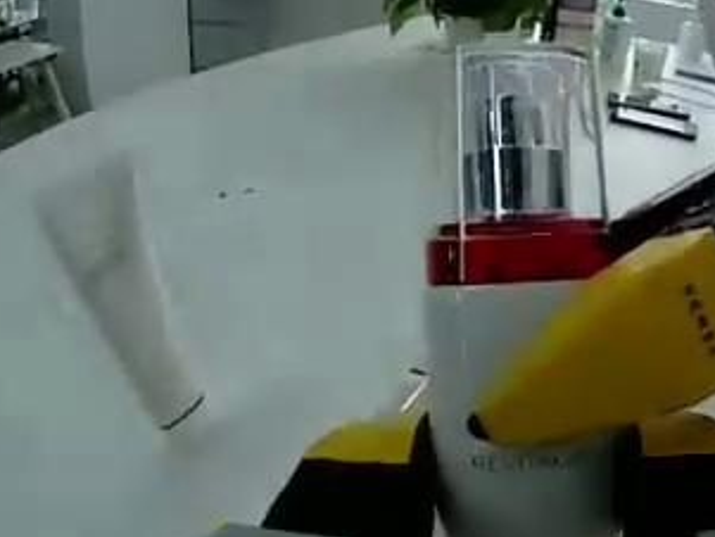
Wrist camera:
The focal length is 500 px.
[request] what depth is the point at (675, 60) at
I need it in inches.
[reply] 44.9 inches from the camera.
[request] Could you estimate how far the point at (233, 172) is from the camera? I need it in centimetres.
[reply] 63.3 centimetres or so.
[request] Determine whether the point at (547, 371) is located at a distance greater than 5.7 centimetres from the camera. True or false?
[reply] True.
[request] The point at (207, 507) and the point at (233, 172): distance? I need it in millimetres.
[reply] Best guess: 448 millimetres.
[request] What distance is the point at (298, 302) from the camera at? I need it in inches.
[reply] Roughly 16.6 inches from the viewpoint.
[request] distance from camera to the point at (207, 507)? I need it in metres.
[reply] About 0.273 metres.
